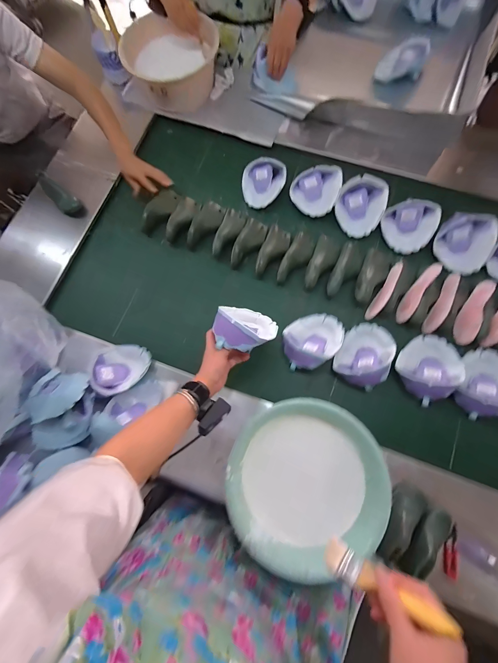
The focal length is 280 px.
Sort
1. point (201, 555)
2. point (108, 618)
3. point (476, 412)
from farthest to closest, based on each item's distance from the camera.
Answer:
1. point (476, 412)
2. point (201, 555)
3. point (108, 618)

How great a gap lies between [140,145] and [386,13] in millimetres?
975

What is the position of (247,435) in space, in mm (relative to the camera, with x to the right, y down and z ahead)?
(-3, 212, 569)

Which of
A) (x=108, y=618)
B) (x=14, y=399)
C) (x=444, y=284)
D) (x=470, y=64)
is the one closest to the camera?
(x=108, y=618)

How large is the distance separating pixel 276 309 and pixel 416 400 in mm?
412

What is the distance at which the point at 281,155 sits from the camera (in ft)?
2.942

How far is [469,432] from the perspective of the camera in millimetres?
671

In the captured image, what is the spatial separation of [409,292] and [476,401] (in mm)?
304

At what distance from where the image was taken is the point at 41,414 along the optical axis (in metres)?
0.600

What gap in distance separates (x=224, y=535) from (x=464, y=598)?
0.508 metres

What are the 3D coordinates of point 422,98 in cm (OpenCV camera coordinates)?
(53.7, -72.0, 86.2)

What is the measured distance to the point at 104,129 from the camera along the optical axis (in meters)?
0.829

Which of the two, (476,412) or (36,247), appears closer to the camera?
(476,412)

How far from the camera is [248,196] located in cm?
85.4

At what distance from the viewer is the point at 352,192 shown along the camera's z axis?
2.609 feet

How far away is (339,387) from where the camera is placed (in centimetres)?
71.2

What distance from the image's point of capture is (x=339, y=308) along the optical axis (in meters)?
0.770

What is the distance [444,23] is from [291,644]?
174.5cm

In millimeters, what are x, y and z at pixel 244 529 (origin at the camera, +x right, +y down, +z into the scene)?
(-9, 371, 522)

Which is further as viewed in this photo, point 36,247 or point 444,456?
point 36,247

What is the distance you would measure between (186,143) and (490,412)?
1.159 m

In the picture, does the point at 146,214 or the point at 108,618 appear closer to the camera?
the point at 108,618

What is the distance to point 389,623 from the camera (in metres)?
0.295
